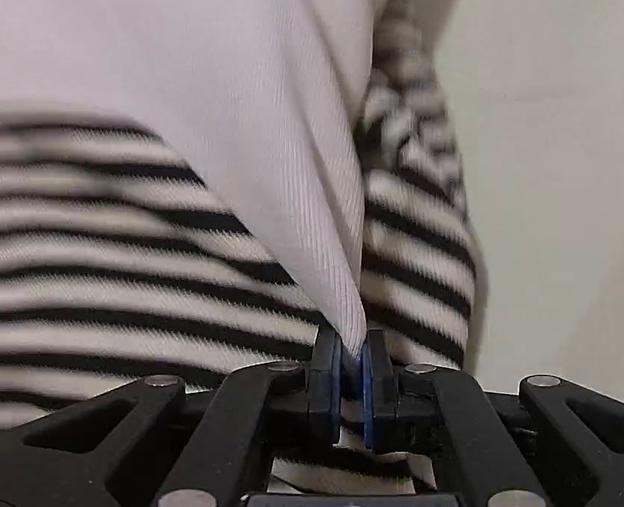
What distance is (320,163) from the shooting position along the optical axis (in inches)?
5.98

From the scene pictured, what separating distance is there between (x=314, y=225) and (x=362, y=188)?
0.82 inches

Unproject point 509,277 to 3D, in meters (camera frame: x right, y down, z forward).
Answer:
(0.075, 0.010, 0.206)

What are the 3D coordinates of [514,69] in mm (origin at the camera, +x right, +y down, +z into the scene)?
(94, -86, 240)

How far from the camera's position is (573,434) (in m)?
0.070

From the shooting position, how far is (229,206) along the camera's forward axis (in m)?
0.151

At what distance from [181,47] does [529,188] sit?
14.6 centimetres

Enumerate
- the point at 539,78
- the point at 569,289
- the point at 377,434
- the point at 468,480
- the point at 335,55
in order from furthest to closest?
1. the point at 539,78
2. the point at 569,289
3. the point at 335,55
4. the point at 377,434
5. the point at 468,480

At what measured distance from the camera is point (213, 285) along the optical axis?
0.501 feet

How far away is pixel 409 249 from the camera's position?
6.32 inches

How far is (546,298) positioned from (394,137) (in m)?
0.089

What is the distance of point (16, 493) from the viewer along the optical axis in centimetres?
5.6

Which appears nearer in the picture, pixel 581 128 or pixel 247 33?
pixel 247 33

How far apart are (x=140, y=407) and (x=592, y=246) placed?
0.595 feet

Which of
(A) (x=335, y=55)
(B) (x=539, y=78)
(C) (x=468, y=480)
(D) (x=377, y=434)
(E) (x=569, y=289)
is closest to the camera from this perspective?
(C) (x=468, y=480)

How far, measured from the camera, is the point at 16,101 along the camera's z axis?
0.163m

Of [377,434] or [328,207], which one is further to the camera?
[328,207]

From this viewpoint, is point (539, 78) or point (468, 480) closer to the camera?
point (468, 480)

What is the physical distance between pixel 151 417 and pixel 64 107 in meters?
0.119

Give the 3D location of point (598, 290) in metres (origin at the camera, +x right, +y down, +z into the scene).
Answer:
(0.108, 0.016, 0.193)

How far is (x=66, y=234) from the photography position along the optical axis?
0.155 m

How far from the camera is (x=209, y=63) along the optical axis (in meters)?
0.156

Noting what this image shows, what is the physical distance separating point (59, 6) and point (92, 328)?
109mm
